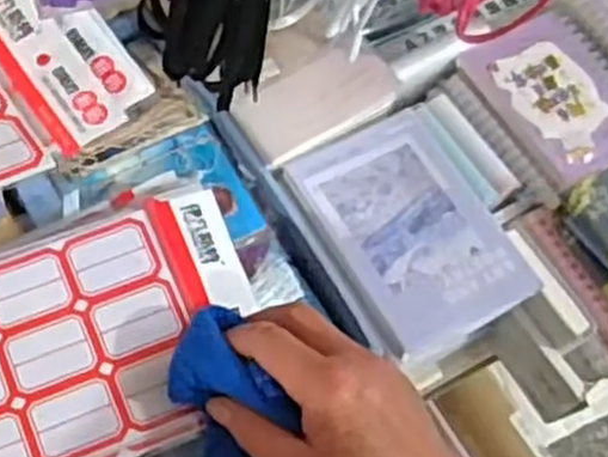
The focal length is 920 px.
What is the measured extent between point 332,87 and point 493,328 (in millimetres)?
189

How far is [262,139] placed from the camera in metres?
0.57

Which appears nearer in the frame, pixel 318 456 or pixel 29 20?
pixel 318 456

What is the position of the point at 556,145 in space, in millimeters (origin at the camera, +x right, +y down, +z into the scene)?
(160, -54, 630)

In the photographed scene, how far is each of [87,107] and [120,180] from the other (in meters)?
0.13

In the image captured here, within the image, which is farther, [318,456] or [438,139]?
[438,139]

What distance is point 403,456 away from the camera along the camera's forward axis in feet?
1.35

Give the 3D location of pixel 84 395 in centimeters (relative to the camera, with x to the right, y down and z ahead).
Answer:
(-11.3, 8.6, 46.0)

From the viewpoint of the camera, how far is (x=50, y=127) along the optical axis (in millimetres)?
423

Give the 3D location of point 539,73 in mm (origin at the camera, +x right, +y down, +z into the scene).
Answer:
(156, -105, 654)

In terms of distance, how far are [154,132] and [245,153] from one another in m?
0.06

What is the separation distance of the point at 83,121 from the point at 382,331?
224 mm

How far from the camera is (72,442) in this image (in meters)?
0.45

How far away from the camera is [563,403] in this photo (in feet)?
2.00

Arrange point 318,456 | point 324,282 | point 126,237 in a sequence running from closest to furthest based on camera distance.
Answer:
point 318,456 < point 126,237 < point 324,282

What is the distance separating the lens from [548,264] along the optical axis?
613mm

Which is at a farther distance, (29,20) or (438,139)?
(438,139)

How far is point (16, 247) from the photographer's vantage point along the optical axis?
0.49 metres

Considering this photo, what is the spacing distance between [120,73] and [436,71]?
26.8 centimetres

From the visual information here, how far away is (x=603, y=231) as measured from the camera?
1.998 feet

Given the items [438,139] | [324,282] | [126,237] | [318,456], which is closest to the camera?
[318,456]

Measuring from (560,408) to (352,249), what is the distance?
6.73 inches

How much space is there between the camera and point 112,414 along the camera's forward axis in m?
0.46
